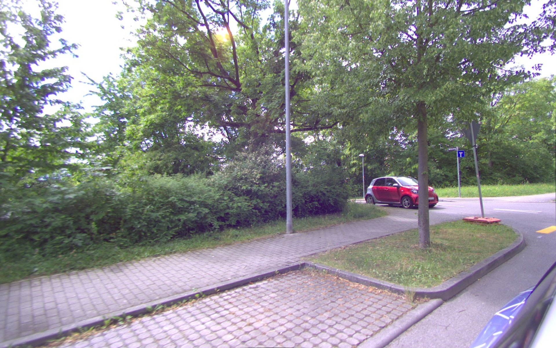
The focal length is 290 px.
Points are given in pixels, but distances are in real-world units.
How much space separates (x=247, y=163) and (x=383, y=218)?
4.57m

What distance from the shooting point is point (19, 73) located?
5464 mm

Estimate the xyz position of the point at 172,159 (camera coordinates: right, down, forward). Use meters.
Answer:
(-5.44, -0.60, 15.42)

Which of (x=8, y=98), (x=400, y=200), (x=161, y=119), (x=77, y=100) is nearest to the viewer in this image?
(x=8, y=98)

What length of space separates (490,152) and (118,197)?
104 feet

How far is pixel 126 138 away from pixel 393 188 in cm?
1640

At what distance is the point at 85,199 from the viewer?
5.81 metres

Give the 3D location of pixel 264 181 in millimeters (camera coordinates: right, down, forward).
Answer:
(-298, 330, 8806)

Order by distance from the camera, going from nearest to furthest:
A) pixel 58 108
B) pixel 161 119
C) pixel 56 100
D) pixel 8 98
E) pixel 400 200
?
pixel 8 98, pixel 56 100, pixel 58 108, pixel 400 200, pixel 161 119

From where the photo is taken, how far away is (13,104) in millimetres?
5849

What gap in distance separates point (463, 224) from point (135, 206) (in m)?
8.36

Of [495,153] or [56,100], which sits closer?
[56,100]

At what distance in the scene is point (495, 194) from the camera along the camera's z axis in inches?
687

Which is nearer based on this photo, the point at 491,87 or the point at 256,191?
the point at 491,87

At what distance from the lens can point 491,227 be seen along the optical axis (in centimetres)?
726

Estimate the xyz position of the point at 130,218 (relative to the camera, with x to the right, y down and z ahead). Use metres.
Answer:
(-2.86, 0.91, 5.70)

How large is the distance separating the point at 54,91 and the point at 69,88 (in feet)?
2.54

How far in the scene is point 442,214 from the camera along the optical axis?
1025 centimetres

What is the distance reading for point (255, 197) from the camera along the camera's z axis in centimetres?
833

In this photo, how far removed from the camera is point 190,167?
16.5m

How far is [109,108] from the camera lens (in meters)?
20.7

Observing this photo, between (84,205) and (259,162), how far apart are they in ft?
16.7

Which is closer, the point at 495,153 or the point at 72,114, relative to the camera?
the point at 72,114
